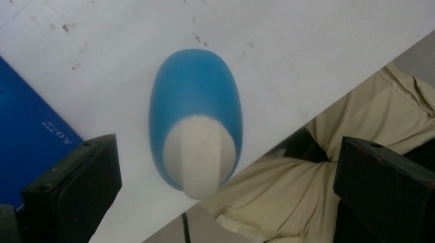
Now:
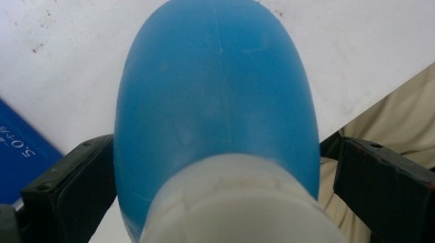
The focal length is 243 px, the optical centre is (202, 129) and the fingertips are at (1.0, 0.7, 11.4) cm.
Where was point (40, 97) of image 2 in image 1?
[74, 101]
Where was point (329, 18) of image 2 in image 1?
[286, 48]
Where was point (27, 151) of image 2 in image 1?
[66, 140]
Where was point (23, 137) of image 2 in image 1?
[63, 129]
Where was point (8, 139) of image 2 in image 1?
[54, 130]
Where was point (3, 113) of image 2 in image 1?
[49, 113]
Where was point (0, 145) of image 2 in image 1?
[49, 135]
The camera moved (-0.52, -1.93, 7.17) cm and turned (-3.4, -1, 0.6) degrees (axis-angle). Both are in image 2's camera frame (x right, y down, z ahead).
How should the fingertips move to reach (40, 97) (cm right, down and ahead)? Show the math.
Same point in image 1: (74, 101)
Lens distortion: small
Corrected for the turn = (74, 101) rotated by (3.4, 1, -0.6) degrees = (78, 88)
Disparity in x = 78 - 40 = 38 px
Pixels from centre = 78 - 202 = -124 px
Depth = (focal length · move right - pixels from centre · move ahead) / disparity = (243 · (-0.52) - (-124) · 7.17) / 38 = (-126.36 - (-889.08)) / 38 = 762.72 / 38 = 20.1 cm
Right of the camera ≈ -13.6 cm
Down from the camera ≈ -2.7 cm
Offset = (right, down, depth) - fingertips = (-13.6, -2.7, 20.1) - (1.0, 0.7, 11.4) = (-14.6, -3.4, 8.7) cm
Is that point where the fingertips would close? no
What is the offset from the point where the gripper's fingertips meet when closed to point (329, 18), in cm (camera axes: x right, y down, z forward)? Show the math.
Same point in image 1: (286, 48)
Lens distortion: small
Corrected for the turn = (286, 48) rotated by (3.4, 1, -0.6) degrees = (292, 30)
Disparity in x = 292 - 329 = -37 px
Pixels from centre = 292 - 202 = 90 px
Depth = (focal length · move right - pixels from centre · move ahead) / disparity = (243 · (-0.52) - 90 · 7.17) / (-37) = (-126.36 - 645.3) / (-37) = -771.66 / (-37) = 20.9 cm
Right of the camera ≈ 11.1 cm
Down from the camera ≈ -9.6 cm
Offset = (right, down, depth) - fingertips = (11.1, -9.6, 20.9) - (1.0, 0.7, 11.4) = (10.1, -10.3, 9.5) cm
Is that point where the fingertips would close? no
